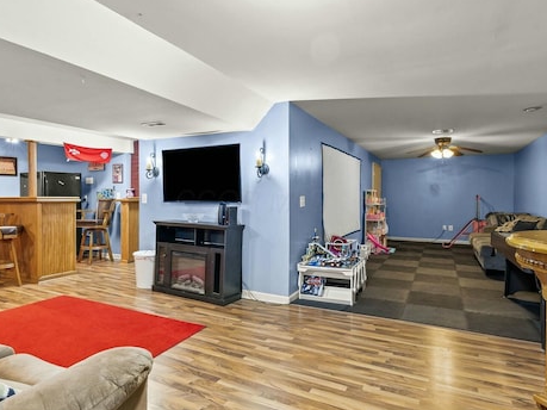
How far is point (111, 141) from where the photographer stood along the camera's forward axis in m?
6.41

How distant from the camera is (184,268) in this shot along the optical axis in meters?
4.29

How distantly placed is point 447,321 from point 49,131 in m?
5.99

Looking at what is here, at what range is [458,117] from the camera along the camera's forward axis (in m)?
4.75

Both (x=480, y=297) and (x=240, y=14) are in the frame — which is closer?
(x=240, y=14)

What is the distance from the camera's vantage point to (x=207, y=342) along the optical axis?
2909 millimetres

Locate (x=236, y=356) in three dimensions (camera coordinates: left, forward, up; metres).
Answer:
(0.28, 2.66, -1.13)

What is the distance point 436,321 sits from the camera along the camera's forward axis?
3.53 m

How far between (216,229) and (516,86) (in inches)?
129

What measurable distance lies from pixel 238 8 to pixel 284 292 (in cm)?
294

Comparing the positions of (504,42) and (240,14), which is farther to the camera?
(504,42)

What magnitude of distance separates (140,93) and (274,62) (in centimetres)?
119

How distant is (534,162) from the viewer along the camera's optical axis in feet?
21.4

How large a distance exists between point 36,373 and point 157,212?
12.4 feet

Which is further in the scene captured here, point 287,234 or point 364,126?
point 364,126

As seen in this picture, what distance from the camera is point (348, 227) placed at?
20.5 ft

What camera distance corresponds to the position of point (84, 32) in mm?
2215

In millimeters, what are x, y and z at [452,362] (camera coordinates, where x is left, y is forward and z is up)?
(-1276, 2662, -1134)

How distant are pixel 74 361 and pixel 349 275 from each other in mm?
2720

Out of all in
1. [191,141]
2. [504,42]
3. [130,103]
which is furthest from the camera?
[191,141]

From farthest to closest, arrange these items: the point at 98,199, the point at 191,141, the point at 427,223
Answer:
the point at 427,223 → the point at 98,199 → the point at 191,141

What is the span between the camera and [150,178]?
516cm

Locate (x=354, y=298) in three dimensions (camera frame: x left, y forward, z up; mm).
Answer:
(-918, 4171, -1073)
